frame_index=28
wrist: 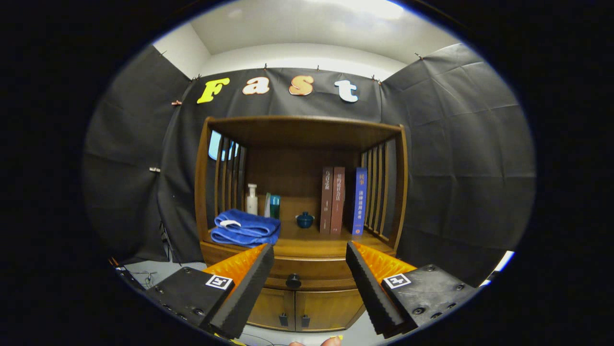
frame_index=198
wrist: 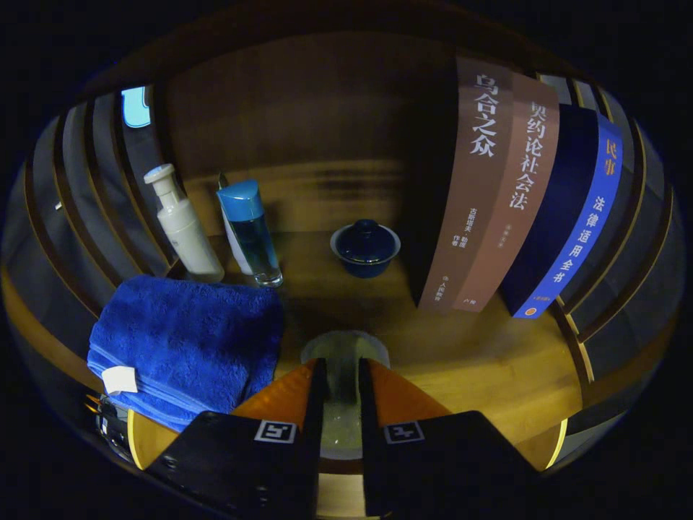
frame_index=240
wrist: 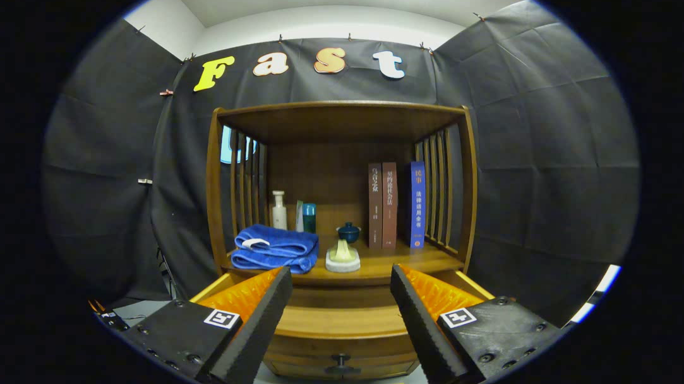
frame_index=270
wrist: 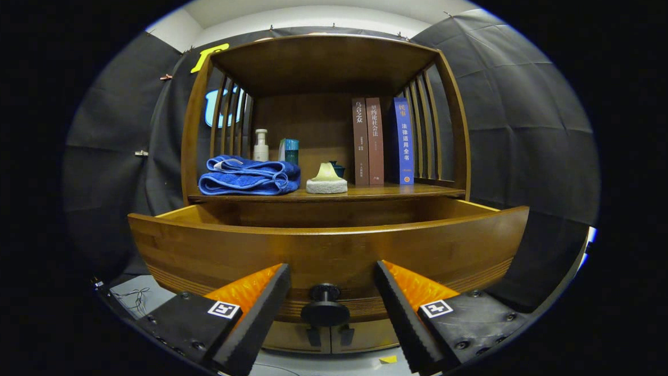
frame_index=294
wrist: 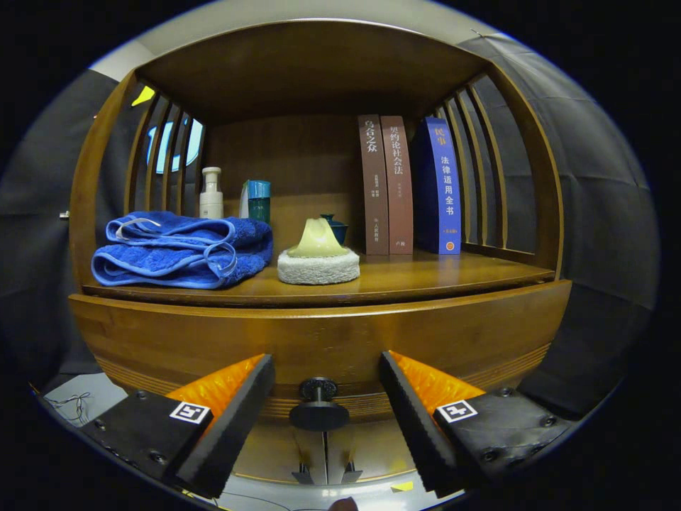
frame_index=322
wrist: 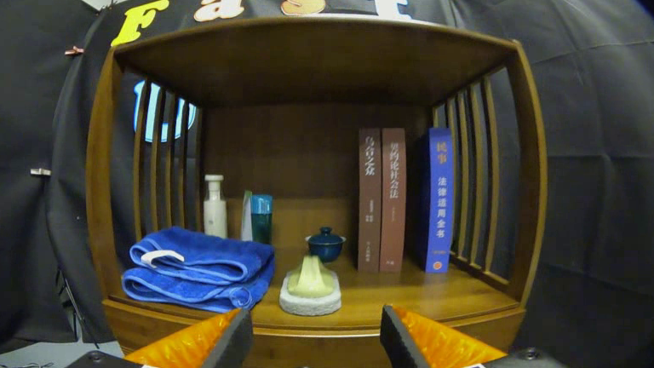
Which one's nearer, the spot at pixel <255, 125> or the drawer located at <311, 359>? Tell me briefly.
The drawer located at <311, 359>, it seems.
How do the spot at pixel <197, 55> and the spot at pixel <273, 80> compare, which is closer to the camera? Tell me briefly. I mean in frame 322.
The spot at pixel <197, 55> is nearer.
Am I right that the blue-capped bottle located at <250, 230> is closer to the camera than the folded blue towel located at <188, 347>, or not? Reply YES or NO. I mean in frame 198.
NO
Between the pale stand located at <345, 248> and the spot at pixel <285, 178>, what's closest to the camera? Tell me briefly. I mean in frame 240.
The pale stand located at <345, 248> is in front.
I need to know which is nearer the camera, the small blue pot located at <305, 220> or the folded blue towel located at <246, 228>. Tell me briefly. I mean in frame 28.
The folded blue towel, it seems.
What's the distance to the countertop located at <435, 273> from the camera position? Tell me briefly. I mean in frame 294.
The countertop located at <435, 273> sits about 21.2 cm away.
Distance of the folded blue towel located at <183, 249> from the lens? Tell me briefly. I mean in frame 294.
The depth is 16.7 cm.
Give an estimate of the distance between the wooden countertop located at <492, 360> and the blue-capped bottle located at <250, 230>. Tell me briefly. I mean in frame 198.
approx 27.8 cm
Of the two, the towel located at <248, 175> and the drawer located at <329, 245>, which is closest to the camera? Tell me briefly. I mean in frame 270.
The drawer, I think.
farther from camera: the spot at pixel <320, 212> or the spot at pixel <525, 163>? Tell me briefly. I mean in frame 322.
The spot at pixel <320, 212> is the more distant one.
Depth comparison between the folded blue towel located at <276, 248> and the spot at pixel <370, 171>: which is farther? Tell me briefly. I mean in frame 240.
Looks like the spot at pixel <370, 171>.
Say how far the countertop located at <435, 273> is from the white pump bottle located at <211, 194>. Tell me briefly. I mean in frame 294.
About 37.4 cm apart.
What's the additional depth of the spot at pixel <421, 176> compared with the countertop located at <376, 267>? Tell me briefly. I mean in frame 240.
Around 10.9 cm deeper.
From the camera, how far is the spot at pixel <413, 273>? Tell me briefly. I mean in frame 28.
6.1 cm from the camera.
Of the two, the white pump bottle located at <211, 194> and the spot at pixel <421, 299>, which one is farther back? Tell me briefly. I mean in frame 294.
It would be the white pump bottle located at <211, 194>.
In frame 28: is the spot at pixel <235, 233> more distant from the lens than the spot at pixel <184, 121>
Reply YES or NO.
NO
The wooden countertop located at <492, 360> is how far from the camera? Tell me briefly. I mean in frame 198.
About 17.9 cm.
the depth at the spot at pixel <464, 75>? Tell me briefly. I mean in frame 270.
Approximately 64.6 cm.
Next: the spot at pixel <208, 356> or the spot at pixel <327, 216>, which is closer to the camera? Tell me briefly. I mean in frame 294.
It looks like the spot at pixel <208, 356> is nearer.
